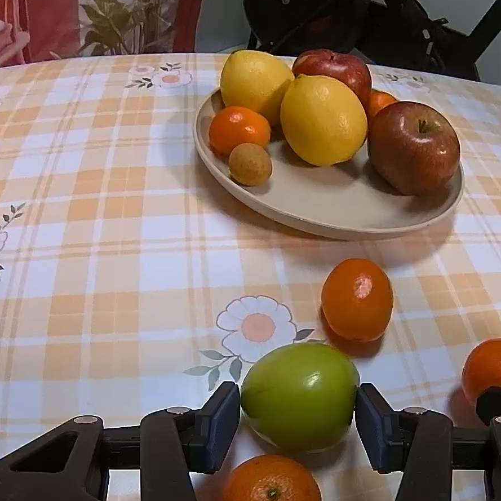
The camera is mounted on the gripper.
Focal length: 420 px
Operator: Along the horizontal axis of the image, is the small brown fruit seen at (248,161) left or right of the orange seen at (358,298)?
Robot: Left.
Operator: Is the green apple seen at (298,393) farther from the camera than the small brown fruit seen at (248,161)? Answer farther if so, closer if not.
Robot: Closer.
Operator: Which direction, right or left, gets the small brown fruit seen at (248,161) over to the mandarin seen at (499,362)?
Robot: Right.
Operator: In comparison with the small brown fruit seen at (248,161), is the beige plate seen at (339,202) positioned left or right in the photo?
Robot: Right.
